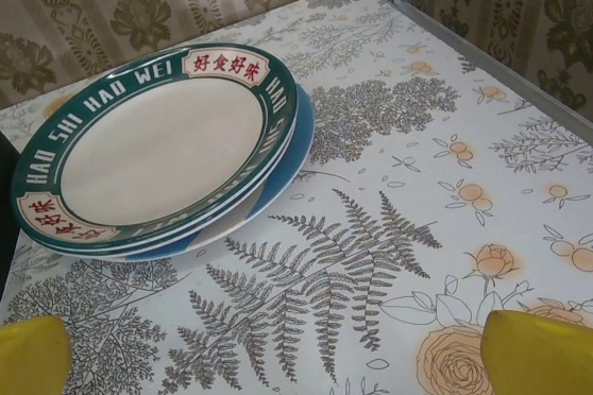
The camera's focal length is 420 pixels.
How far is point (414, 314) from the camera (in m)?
0.193
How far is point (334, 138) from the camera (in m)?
0.290
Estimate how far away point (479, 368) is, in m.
0.171
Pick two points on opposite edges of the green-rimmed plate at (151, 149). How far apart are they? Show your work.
Real size ≈ 19.1 cm
Edge pixels: (19, 220), (289, 73)
Apparent size = √((289 − 19)² + (220 − 73)²) = 307 px
